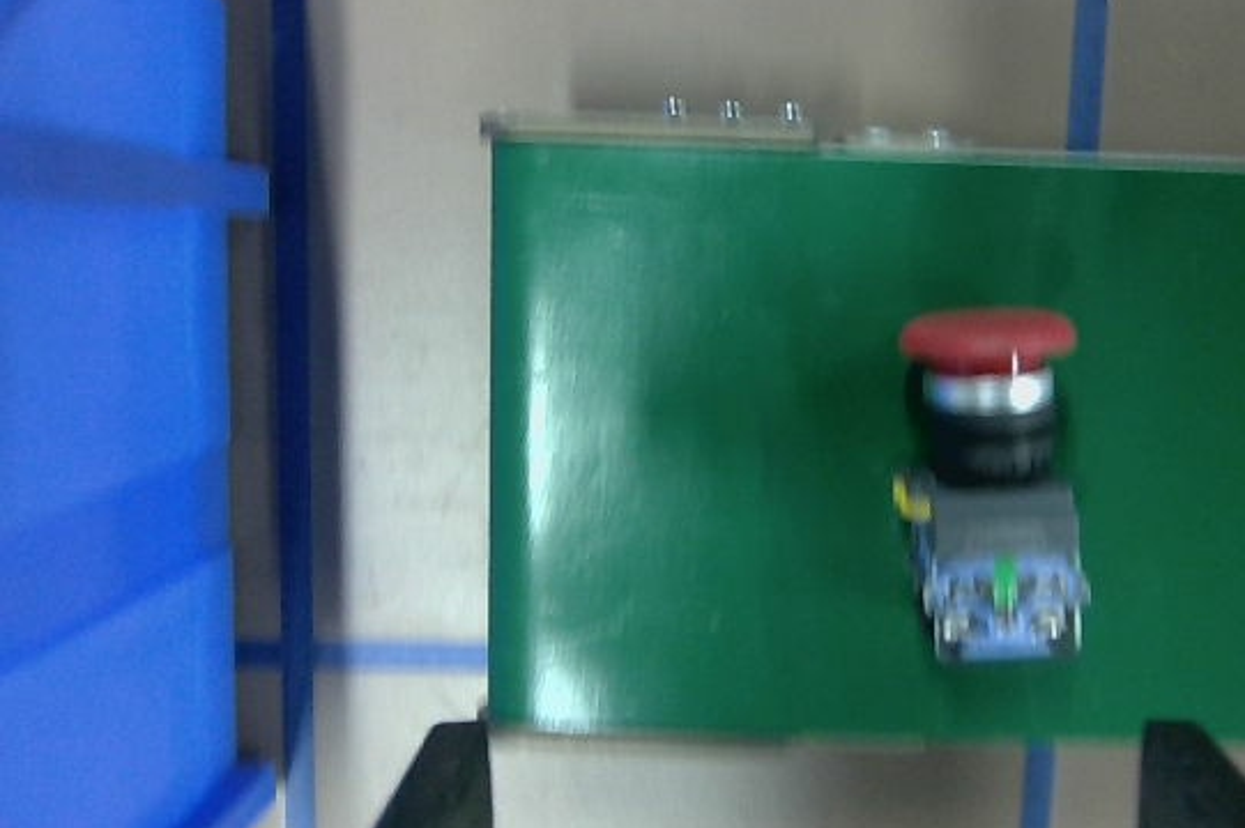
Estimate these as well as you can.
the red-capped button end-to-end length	1.7 inches.
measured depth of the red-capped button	10.0 inches.
